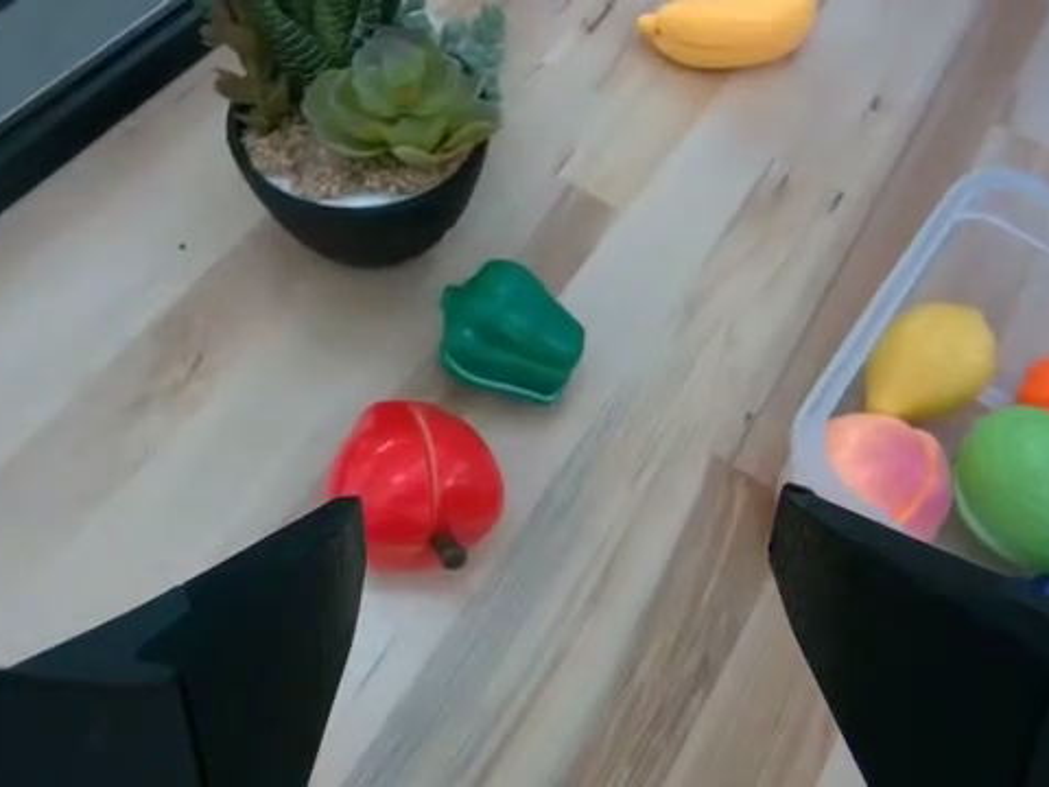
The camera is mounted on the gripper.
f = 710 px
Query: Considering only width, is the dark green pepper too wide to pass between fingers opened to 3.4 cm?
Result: yes
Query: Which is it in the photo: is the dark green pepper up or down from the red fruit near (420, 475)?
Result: up
